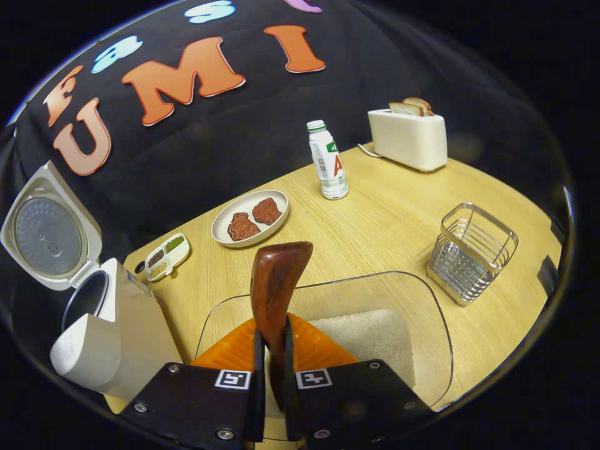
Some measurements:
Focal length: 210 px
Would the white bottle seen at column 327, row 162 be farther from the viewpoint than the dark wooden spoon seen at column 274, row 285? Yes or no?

yes

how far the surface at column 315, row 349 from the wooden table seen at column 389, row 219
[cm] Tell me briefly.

approx 32.5 cm

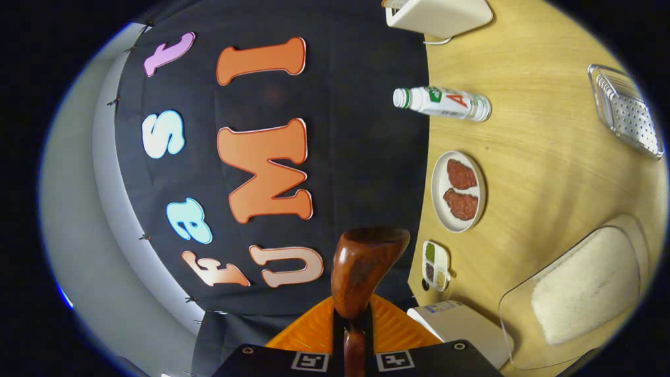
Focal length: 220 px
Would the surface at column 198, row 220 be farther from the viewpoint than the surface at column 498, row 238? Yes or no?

yes

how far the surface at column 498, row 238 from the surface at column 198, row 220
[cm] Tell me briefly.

approx 96.0 cm

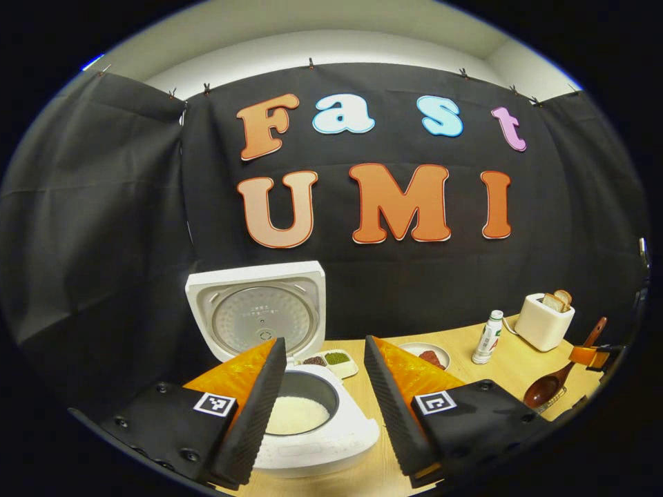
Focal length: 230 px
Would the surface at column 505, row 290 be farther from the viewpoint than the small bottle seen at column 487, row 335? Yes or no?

yes

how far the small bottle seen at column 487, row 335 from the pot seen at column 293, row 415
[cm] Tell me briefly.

approx 56.3 cm

